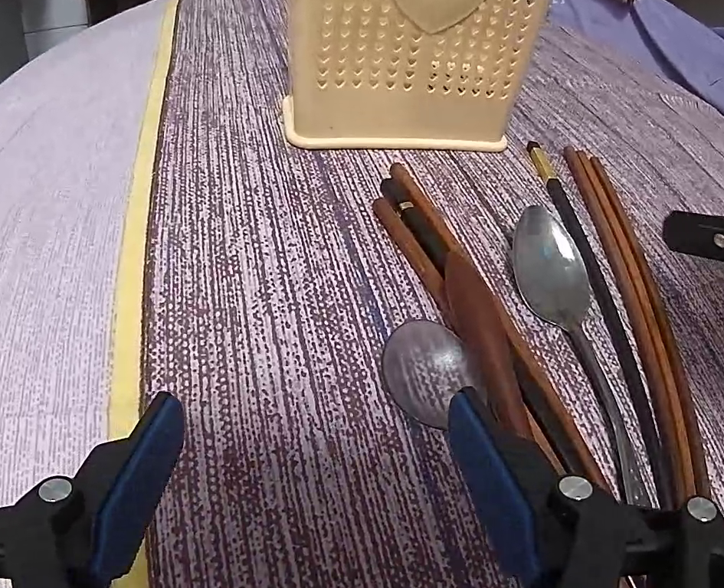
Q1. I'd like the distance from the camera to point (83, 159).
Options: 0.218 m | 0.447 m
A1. 0.218 m

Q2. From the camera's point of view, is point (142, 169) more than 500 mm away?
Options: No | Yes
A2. No

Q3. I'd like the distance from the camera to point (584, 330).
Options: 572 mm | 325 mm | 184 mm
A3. 184 mm

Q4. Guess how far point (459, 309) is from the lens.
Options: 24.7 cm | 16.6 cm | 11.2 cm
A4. 16.6 cm

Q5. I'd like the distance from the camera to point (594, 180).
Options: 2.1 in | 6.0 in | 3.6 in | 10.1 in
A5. 10.1 in

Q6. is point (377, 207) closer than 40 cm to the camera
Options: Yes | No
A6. Yes

